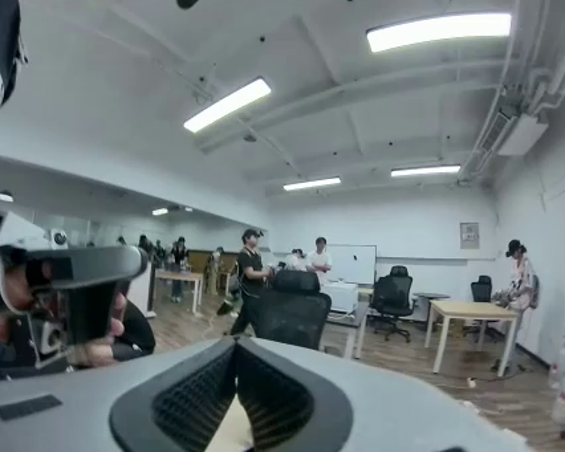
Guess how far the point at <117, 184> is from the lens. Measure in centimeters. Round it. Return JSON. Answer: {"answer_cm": 235}
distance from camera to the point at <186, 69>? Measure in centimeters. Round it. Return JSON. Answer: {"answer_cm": 226}
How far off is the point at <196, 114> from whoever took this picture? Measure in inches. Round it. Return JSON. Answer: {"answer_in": 83}
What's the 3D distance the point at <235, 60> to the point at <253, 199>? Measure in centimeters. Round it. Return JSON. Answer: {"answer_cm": 363}
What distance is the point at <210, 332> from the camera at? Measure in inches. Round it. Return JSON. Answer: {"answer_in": 110}
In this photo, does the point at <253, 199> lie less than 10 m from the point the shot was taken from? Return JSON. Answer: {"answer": true}
